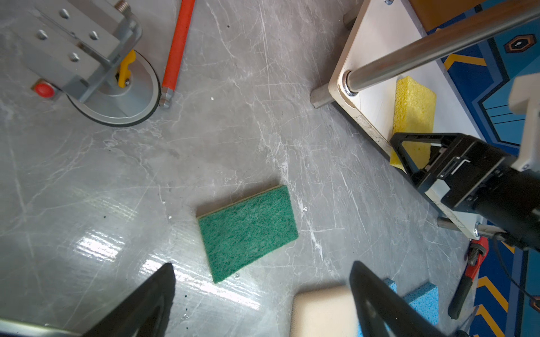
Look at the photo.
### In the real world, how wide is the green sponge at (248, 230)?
~0.070 m

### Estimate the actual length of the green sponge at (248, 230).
~0.111 m

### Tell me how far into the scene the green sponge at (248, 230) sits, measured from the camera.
~0.216 m

